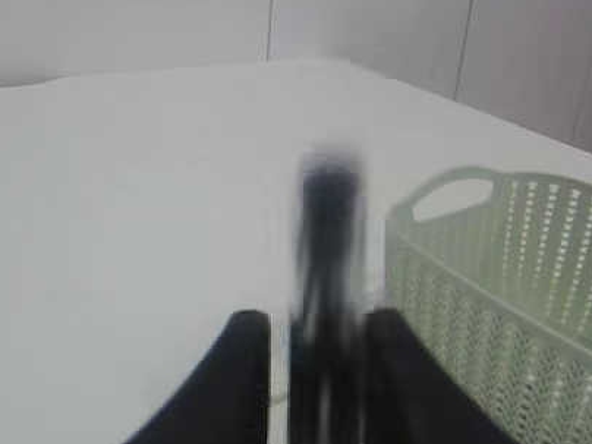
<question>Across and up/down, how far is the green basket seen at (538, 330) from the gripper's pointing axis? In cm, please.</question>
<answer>8.5 centimetres to the right / 8.1 centimetres down</answer>
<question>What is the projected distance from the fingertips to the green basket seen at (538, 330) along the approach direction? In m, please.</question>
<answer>approx. 0.134 metres</answer>
